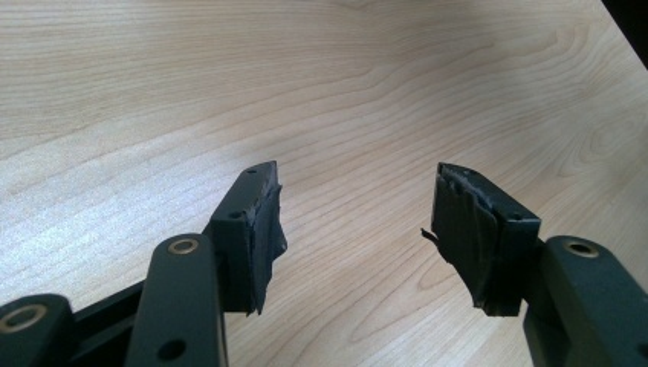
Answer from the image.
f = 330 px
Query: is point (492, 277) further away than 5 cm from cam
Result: Yes.
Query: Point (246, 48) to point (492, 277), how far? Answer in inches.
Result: Approximately 6.4 in.
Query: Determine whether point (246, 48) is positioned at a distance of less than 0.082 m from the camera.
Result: No.
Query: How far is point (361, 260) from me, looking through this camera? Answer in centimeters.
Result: That's 16.7 cm.
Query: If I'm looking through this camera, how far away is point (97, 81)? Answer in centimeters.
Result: 14.0 cm from the camera.
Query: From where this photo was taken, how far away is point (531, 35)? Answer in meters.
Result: It's 0.342 m away.
